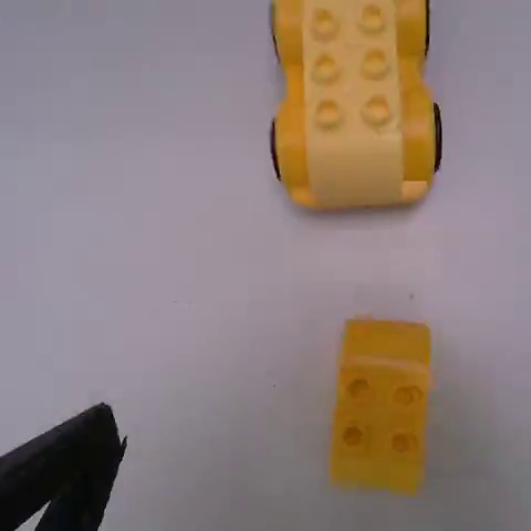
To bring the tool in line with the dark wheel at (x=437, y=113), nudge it right.
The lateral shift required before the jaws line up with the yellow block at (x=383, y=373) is 1.8 centimeters right.
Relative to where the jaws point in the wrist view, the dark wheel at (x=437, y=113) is 5.5 centimeters up.
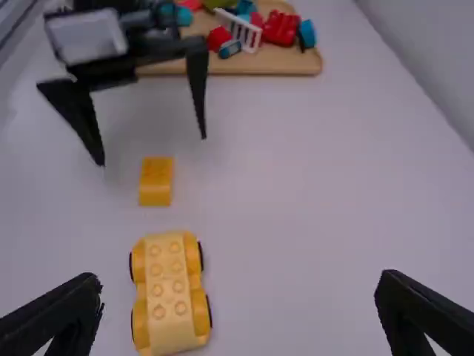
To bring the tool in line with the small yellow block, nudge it left.
